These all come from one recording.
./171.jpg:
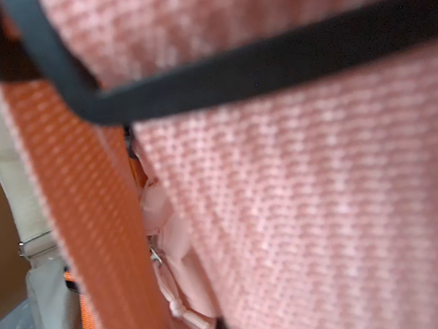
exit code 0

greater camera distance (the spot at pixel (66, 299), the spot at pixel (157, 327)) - The spot at pixel (66, 299)
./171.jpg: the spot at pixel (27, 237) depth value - 243 millimeters
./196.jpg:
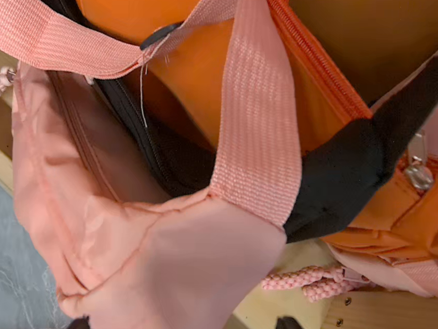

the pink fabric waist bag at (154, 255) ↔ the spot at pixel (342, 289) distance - 293 millimeters
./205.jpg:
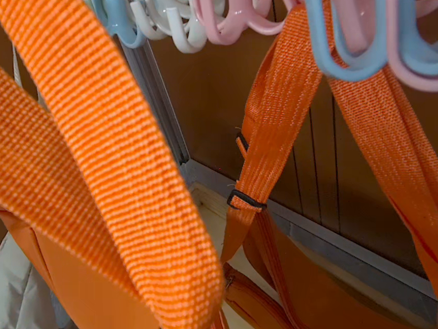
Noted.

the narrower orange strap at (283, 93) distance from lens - 199 millimeters
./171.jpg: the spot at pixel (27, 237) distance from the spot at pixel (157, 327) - 214 millimeters
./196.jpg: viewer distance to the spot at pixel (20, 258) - 290 millimeters
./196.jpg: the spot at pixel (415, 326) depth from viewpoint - 285 millimeters
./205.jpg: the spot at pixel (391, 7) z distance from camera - 123 millimeters
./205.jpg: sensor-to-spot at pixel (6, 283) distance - 402 millimeters
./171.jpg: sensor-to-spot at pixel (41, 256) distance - 253 millimeters
